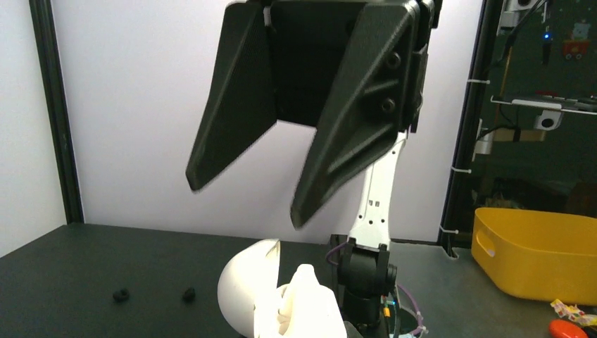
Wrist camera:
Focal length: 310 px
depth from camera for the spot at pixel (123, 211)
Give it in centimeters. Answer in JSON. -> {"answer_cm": 85.8}
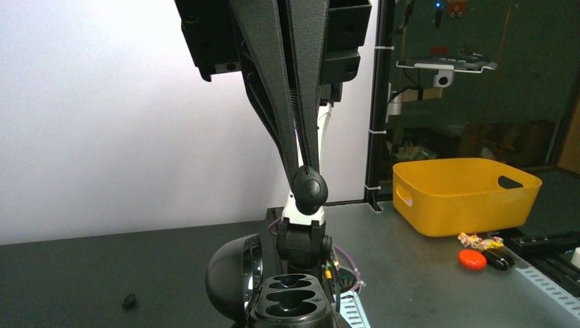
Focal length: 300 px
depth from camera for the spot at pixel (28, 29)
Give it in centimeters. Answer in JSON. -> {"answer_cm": 59.9}
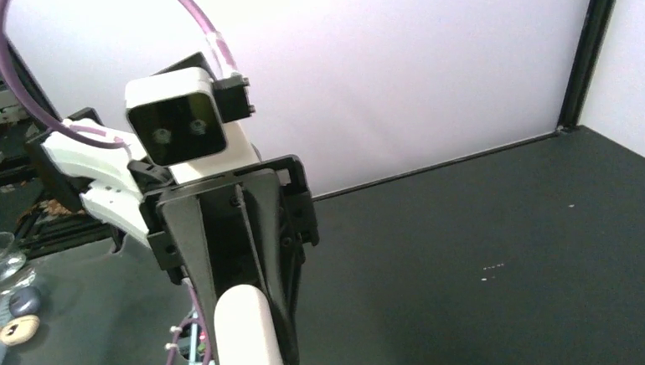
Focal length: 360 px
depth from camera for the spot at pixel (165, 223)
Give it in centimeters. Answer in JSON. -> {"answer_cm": 19.5}
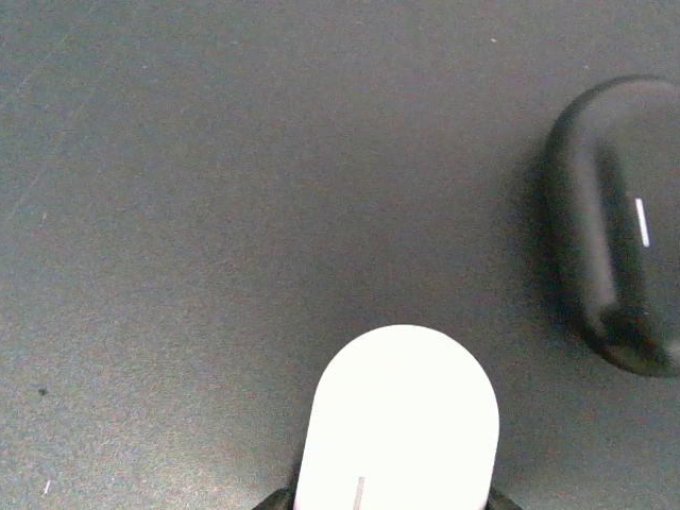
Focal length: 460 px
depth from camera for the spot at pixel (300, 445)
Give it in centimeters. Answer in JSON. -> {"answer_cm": 11.2}
